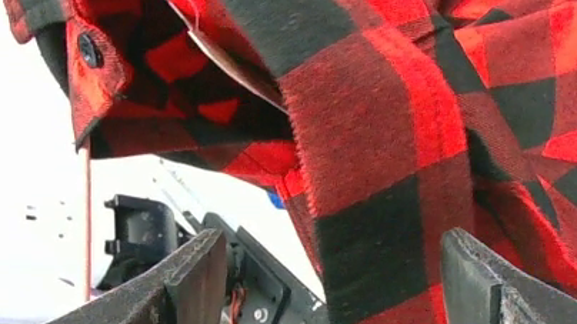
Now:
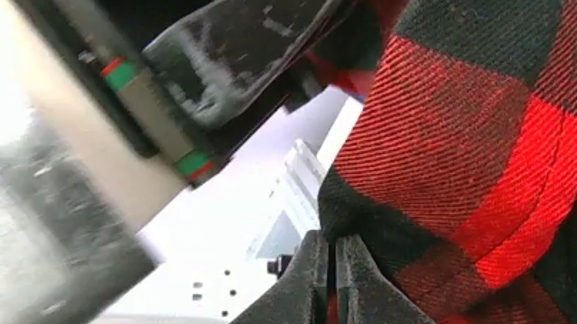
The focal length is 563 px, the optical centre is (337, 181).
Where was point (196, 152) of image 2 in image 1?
out of view
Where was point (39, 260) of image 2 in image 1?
out of view
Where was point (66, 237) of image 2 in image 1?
out of view
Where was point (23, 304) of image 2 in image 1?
out of view
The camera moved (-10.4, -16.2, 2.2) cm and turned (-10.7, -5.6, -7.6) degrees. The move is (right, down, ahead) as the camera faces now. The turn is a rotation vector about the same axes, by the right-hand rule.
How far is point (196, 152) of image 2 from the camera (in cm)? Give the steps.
In image 1: out of view, so can't triangulate
Depth by eye ~ 11.9 cm
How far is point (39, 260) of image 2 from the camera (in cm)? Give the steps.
In image 1: out of view, so can't triangulate
Depth by eye ~ 6.4 cm
